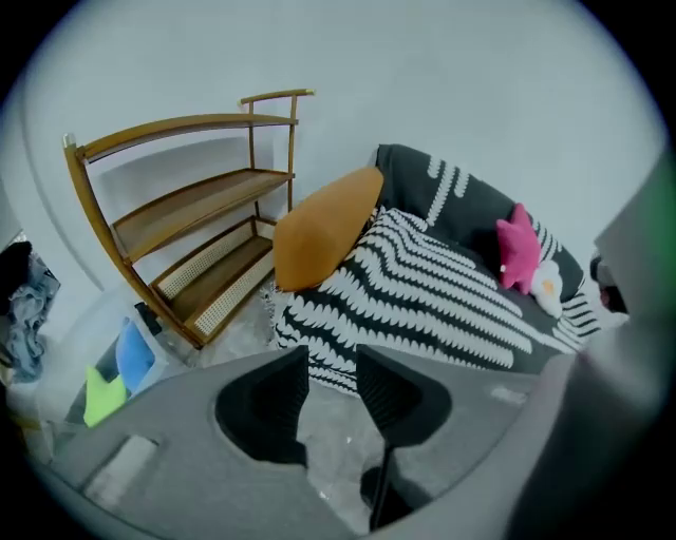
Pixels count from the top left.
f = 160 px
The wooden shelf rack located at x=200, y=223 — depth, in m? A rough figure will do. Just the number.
0.36
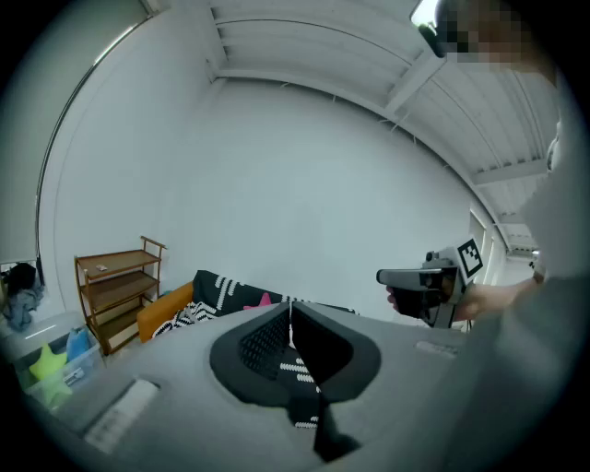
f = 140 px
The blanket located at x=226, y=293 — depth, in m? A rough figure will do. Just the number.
1.11
